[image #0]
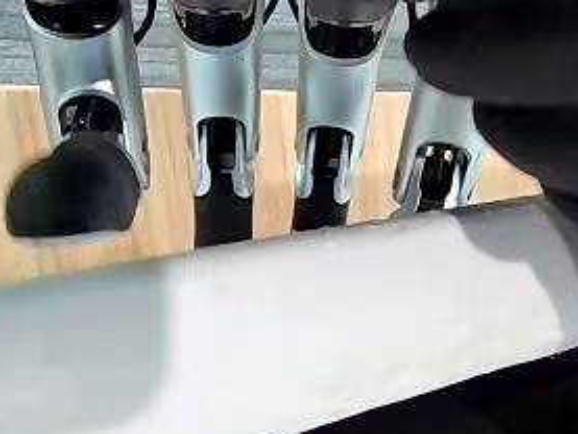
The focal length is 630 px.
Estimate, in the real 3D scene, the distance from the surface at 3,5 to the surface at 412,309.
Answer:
61.3 centimetres or so.
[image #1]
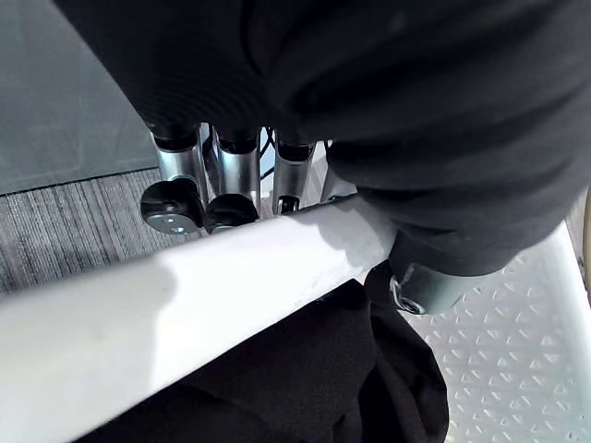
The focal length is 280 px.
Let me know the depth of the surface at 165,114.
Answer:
Its depth is about 8.0 centimetres.
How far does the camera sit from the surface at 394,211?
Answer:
I'd say 6.6 centimetres.
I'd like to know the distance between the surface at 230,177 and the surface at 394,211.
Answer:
10.0 centimetres or so.
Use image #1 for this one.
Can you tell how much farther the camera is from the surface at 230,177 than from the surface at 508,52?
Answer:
By about 10.7 centimetres.
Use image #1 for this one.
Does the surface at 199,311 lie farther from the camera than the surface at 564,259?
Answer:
No.
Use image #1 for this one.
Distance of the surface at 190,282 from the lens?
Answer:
Roughly 6.5 centimetres from the viewpoint.
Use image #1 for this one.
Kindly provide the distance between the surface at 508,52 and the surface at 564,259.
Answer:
That's roughly 14.4 centimetres.
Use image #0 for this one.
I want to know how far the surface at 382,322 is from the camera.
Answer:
I'd say 7.6 centimetres.
